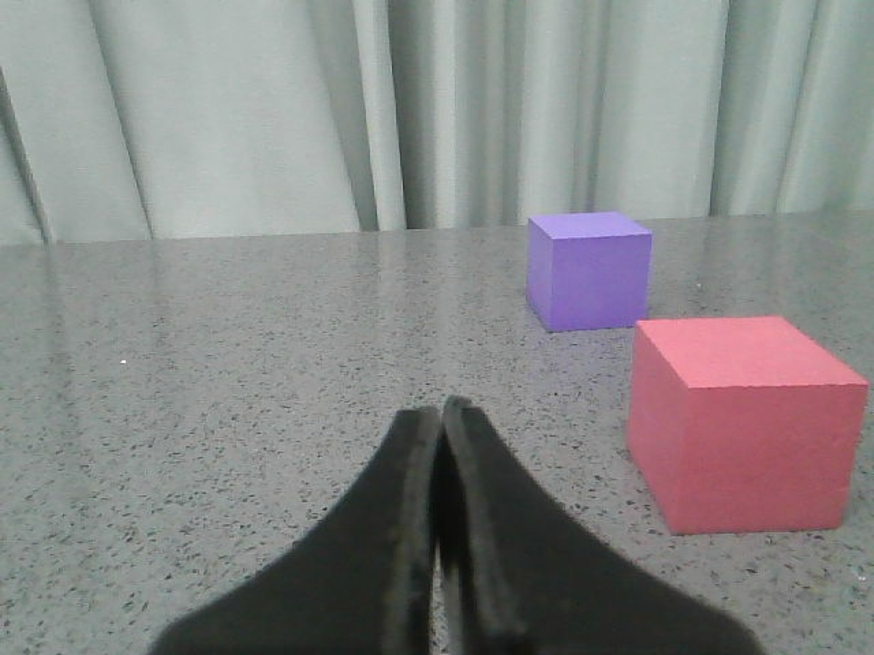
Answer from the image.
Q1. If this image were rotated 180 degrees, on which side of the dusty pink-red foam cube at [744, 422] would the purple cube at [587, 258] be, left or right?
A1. Right.

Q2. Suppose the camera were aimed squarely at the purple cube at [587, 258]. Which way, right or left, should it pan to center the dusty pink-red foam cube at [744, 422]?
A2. Right.

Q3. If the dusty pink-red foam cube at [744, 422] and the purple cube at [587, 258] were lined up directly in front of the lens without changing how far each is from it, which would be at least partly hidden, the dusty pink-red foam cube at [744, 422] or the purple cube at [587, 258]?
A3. The purple cube.

